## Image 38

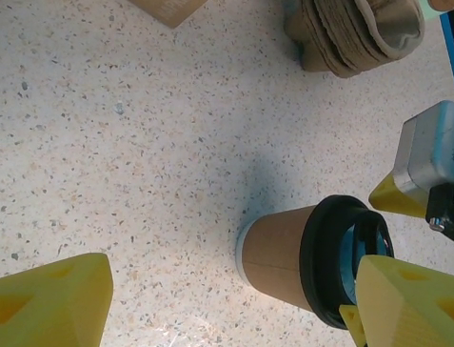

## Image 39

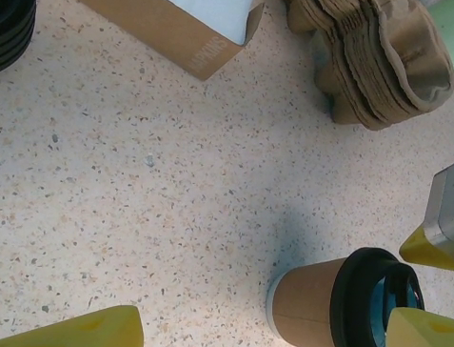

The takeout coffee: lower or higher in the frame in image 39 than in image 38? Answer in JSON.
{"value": "lower"}

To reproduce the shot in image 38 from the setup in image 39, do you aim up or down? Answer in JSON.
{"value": "down"}

